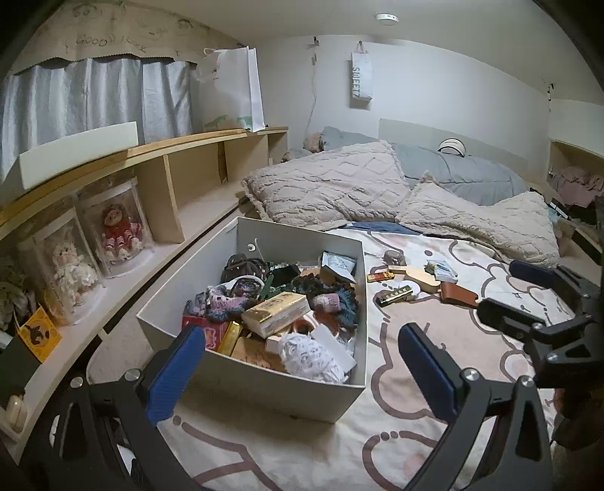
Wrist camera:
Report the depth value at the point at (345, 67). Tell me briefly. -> The point at (345, 67) sits about 99.5 cm away.
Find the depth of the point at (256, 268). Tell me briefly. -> 41.5 cm, roughly.
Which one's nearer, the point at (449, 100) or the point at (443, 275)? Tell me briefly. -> The point at (443, 275) is closer to the camera.
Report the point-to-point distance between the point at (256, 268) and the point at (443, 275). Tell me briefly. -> Roughly 41.9 cm in a straight line.
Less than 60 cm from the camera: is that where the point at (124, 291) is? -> Yes.
